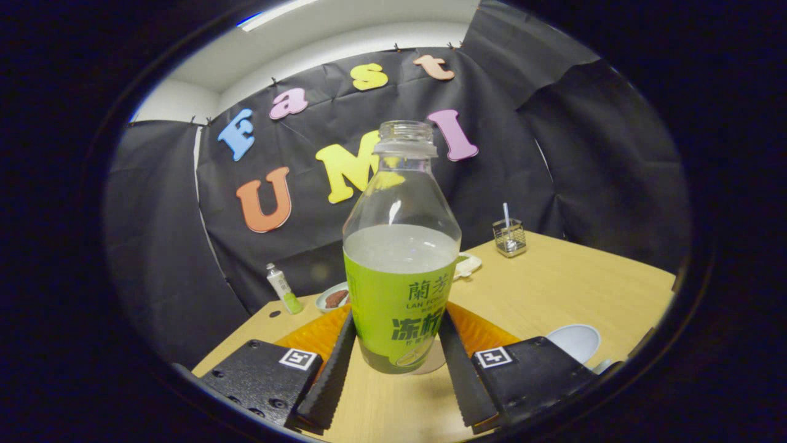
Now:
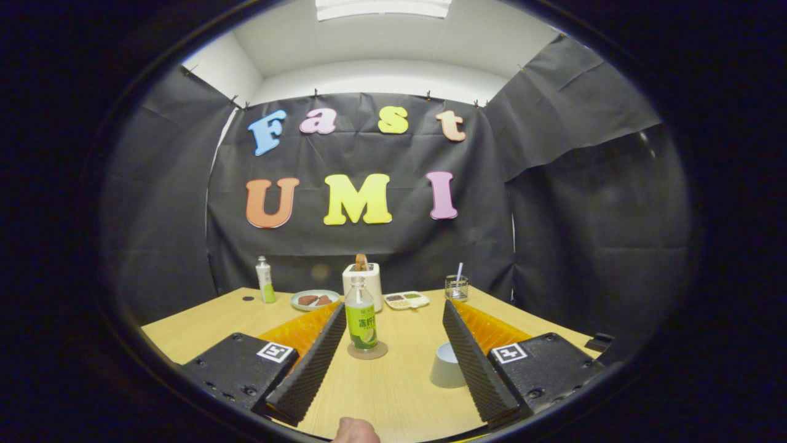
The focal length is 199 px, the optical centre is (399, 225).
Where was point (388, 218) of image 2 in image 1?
[401, 175]
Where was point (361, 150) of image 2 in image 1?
[344, 114]
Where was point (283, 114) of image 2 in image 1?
[248, 112]
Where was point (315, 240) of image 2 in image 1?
[327, 226]
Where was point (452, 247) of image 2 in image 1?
[485, 191]
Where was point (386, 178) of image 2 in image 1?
[383, 133]
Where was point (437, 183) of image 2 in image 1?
[443, 123]
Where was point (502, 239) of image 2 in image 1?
[535, 172]
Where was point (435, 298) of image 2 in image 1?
[487, 255]
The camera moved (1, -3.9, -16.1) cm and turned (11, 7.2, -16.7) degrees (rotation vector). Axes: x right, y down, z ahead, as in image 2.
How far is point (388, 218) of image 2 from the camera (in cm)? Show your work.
In image 1: (401, 175)
Lens distortion: too large to triangulate
Depth by eye ≈ 99.6 cm
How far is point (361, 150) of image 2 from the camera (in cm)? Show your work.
In image 1: (344, 114)
Lens distortion: too large to triangulate
Depth by eye ≈ 100.0 cm
